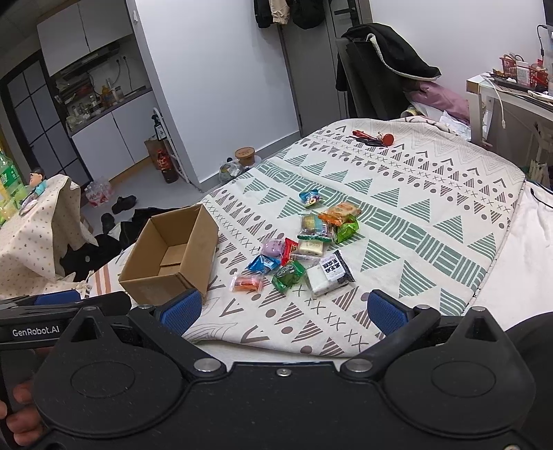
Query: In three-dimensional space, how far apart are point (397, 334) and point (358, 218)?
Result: 18.5 inches.
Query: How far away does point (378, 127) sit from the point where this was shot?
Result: 31.3 inches.
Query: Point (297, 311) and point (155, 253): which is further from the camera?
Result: Point (155, 253).
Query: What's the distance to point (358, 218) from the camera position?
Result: 20.5 inches.
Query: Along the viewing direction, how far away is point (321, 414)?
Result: 1.6 inches.
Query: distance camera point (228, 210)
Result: 26.0 inches.
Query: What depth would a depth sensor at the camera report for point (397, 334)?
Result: 2.7 inches.
